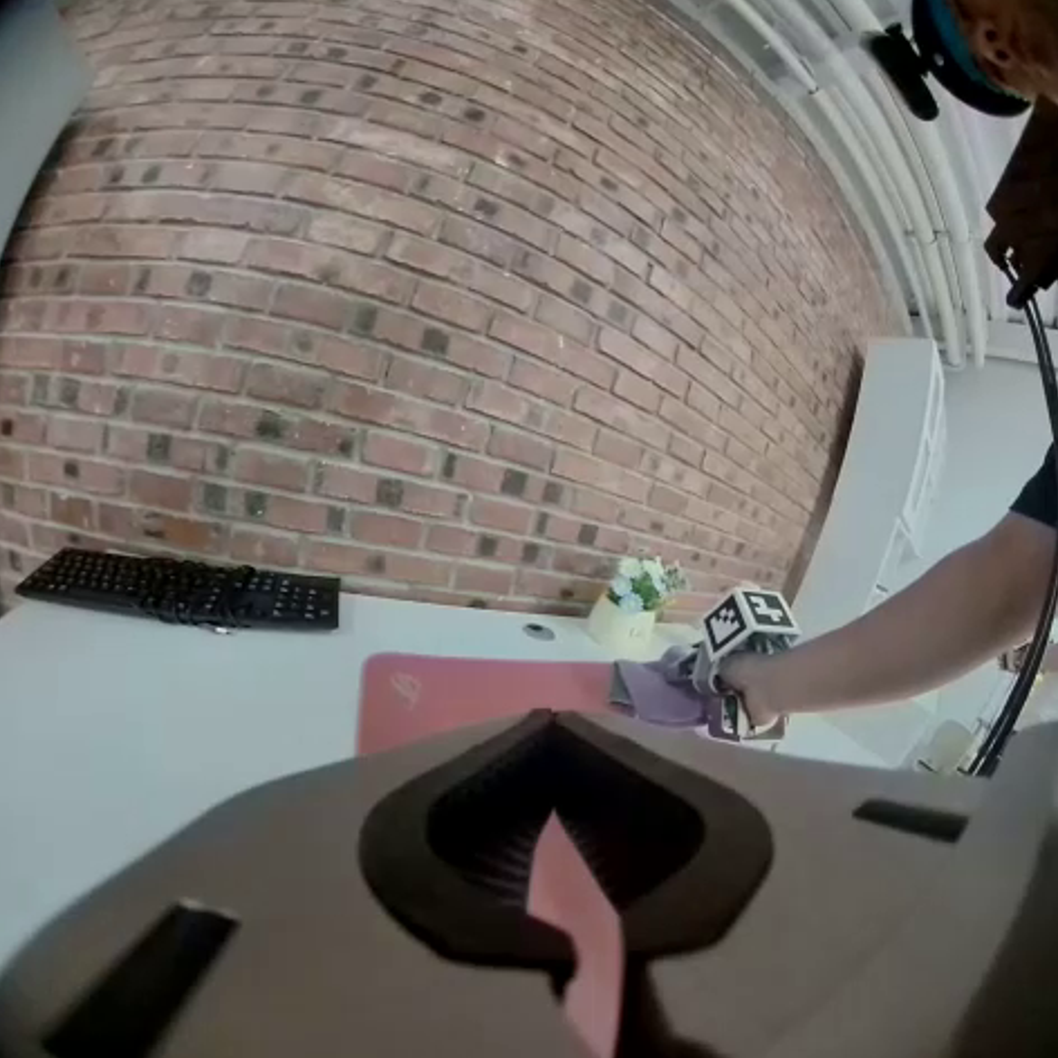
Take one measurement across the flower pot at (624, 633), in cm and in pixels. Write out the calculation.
Physical size ≈ 12.5 cm
Opposite edges: (590, 619), (652, 640)
Size in the image = √((652 − 590)² + (640 − 619)²) = 65 px
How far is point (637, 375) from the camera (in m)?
0.600
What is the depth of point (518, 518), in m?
0.592
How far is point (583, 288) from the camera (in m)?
0.497
